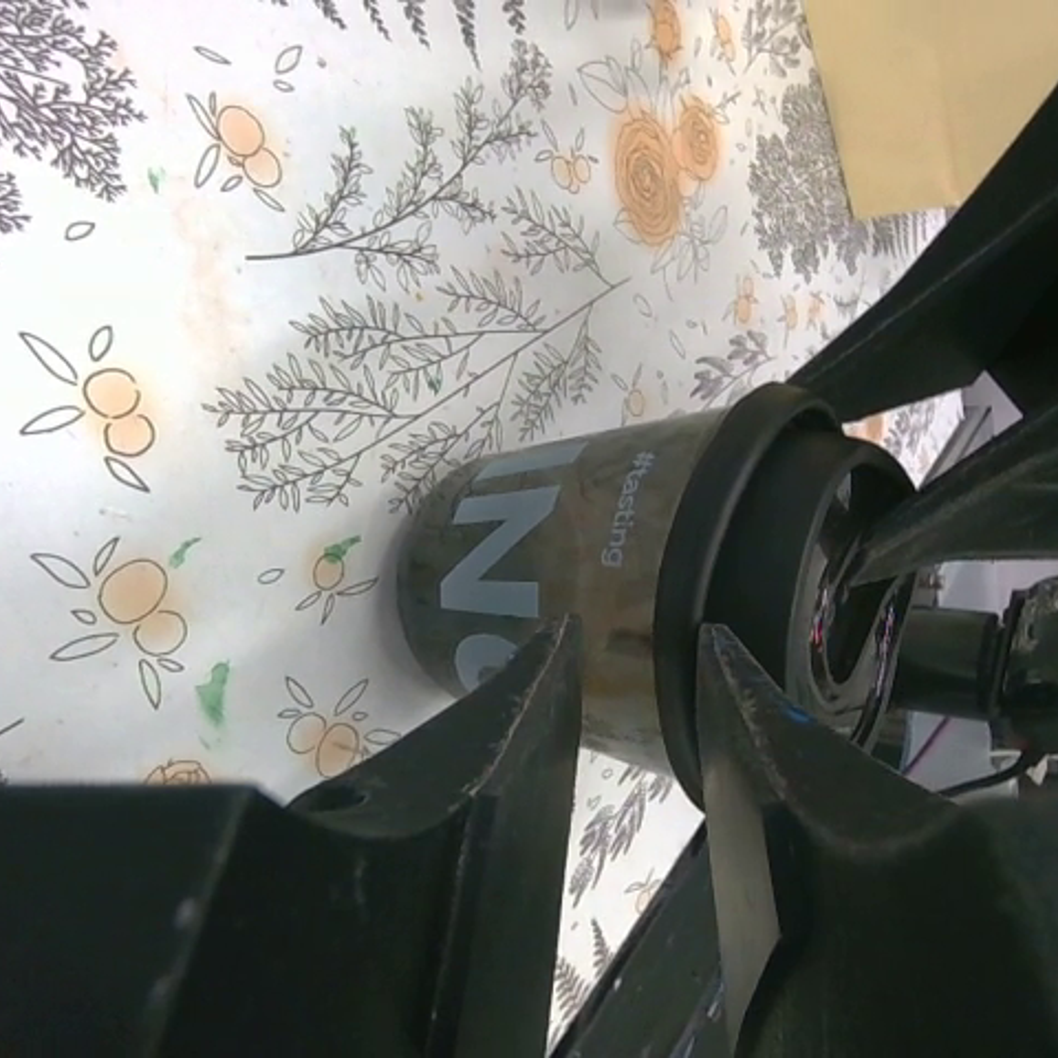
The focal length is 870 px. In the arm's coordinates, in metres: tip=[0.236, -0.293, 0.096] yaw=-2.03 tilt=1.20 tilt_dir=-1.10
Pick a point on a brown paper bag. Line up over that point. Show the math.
Brown paper bag: pixel (935, 82)
Where the gripper would land: (633, 641)
Gap right in the image ≈ 0.292 m
Gap up in the image ≈ 0.221 m
Image right, in the arm's axes = (cos(yaw), sin(yaw)) = (cos(-2.03), sin(-2.03)) = (-0.443, -0.896)
Image up, in the arm's axes = (-sin(yaw), cos(yaw)) = (0.896, -0.443)
Move = gap right * image right + gap up * image up = 0.292 * (-0.443, -0.896) + 0.221 * (0.896, -0.443) = (0.069, -0.360) m
Goal = tip + move = (0.236, -0.293) + (0.069, -0.360) = (0.305, -0.653) m
Length of the move = sqrt(0.069^2 + (-0.360)^2) = 0.367 m
Lined up before the move (within 0.02 m)? 0.367 >= 0.02, so no
